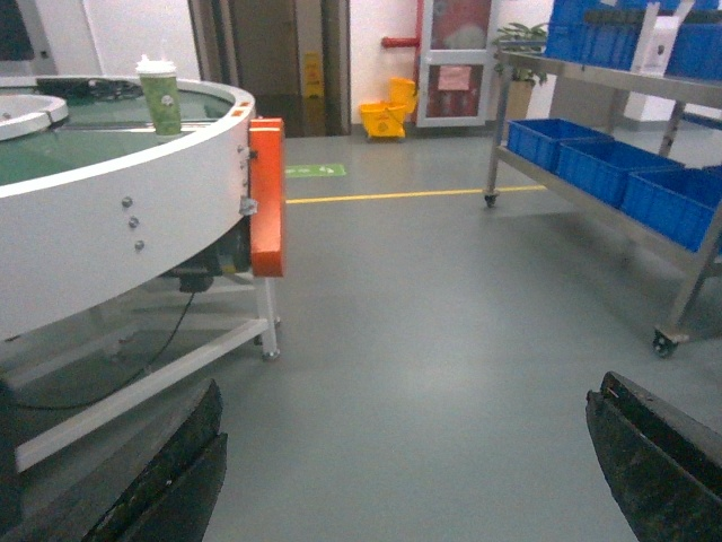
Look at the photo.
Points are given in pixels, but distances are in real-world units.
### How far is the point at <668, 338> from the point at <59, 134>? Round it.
About 199 cm.

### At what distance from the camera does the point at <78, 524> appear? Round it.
About 6 cm.

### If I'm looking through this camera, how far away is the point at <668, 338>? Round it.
About 160 cm.

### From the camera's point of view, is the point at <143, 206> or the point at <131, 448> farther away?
The point at <143, 206>.

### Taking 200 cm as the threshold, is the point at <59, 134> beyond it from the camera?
No.

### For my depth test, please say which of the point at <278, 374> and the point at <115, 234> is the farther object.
The point at <278, 374>.

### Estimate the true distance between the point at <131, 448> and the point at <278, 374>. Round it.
About 155 cm.

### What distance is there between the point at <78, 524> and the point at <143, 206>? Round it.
About 92 cm.

